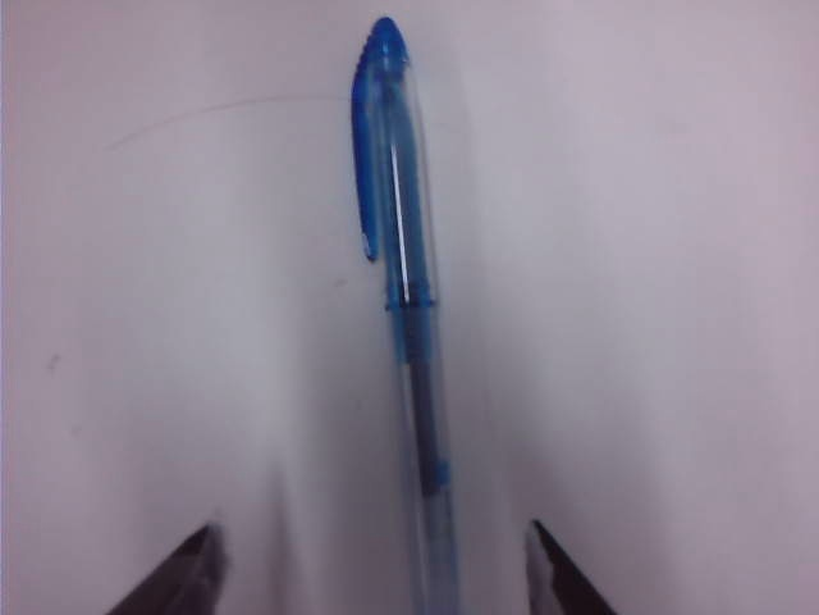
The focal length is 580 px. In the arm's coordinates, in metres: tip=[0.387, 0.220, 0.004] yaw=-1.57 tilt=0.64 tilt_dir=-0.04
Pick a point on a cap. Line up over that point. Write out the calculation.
Cap: pixel (390, 168)
Spot straight below the gripper: (378, 471)
Error right in the picture ≈ 0.002 m
Error up in the picture ≈ 0.073 m
Picture right, in the arm's axes = (cos(yaw), sin(yaw)) = (cos(-1.57), sin(-1.57)) = (0.001, -1.000)
Picture up, in the arm's axes = (-sin(yaw), cos(yaw)) = (1.000, 0.001)
Move = error right × picture right + error up × picture up = 0.002 × (0.001, -1.000) + 0.073 × (1.000, 0.001) = (0.073, -0.002) m
Target = tip + move = (0.387, 0.220) + (0.073, -0.002) = (0.460, 0.218) m
Length of the move = √(0.073² + (-0.002)²) = 0.073 m
Lined up before moving (within 0.02 m)? 0.073 ≥ 0.02, so no
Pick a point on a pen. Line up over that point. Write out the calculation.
Pen: pixel (416, 386)
Spot straight below the gripper: (378, 471)
Error right in the picture ≈ 0.009 m
Error up in the picture ≈ 0.021 m
Picture right, in the arm's axes = (cos(yaw), sin(yaw)) = (cos(-1.57), sin(-1.57)) = (0.001, -1.000)
Picture up, in the arm's axes = (-sin(yaw), cos(yaw)) = (1.000, 0.001)
Move = error right × picture right + error up × picture up = 0.009 × (0.001, -1.000) + 0.021 × (1.000, 0.001) = (0.021, -0.009) m
Target = tip + move = (0.387, 0.220) + (0.021, -0.009) = (0.408, 0.211) m
Length of the move = √(0.021² + (-0.009)²) = 0.023 m
Lined up before moving (within 0.02 m)? 0.023 ≥ 0.02, so no
